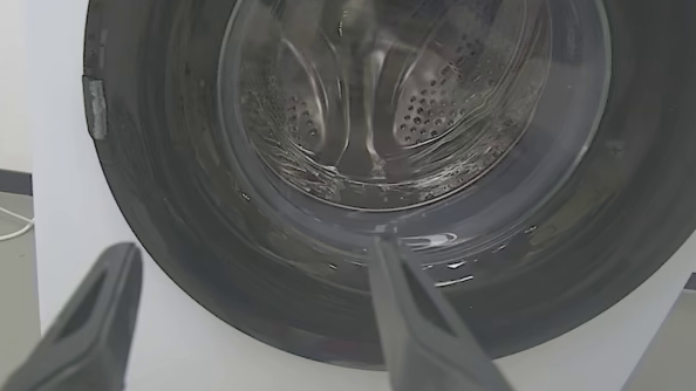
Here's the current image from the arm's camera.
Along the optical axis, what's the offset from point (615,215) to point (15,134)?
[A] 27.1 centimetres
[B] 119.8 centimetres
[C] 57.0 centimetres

C

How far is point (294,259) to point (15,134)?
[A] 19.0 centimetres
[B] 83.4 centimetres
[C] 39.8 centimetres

B

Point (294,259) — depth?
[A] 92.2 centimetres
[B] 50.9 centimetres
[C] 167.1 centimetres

B

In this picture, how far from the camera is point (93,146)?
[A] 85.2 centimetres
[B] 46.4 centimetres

B

